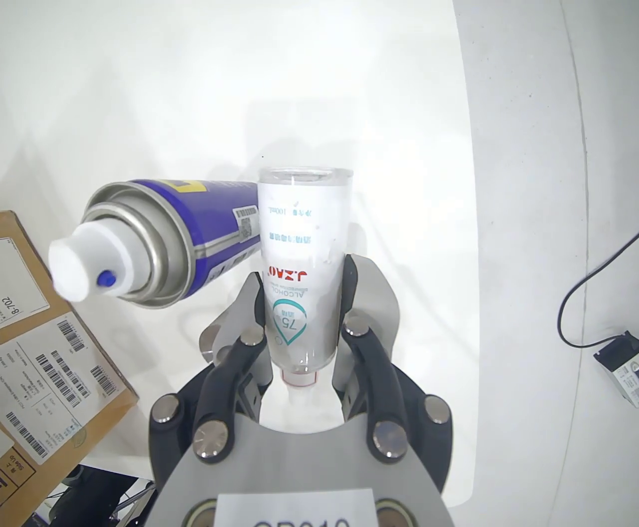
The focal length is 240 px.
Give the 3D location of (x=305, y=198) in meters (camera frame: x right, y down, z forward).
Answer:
(-0.004, -0.020, 0.083)

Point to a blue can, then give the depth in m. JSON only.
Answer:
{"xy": [164, 240], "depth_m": 0.073}

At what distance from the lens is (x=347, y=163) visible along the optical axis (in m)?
0.142

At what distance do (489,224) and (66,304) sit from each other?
0.854m

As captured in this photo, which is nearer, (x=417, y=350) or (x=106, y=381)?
(x=417, y=350)

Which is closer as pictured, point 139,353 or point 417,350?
point 417,350

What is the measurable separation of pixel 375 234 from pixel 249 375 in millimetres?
108

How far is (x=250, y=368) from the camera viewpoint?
7.9 cm

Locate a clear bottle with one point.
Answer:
[299, 259]

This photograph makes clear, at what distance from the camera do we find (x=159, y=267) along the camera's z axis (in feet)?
0.242

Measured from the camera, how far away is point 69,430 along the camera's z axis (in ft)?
0.660

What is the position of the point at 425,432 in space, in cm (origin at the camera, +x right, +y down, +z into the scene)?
(2.9, 4.7, 6.3)

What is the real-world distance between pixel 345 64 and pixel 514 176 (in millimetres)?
708

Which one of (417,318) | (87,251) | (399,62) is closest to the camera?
(87,251)

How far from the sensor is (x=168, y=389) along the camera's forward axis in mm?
241

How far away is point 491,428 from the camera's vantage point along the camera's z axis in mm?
835

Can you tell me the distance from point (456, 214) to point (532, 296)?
786mm

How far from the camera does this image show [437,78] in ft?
0.394

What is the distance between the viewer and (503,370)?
0.764 meters
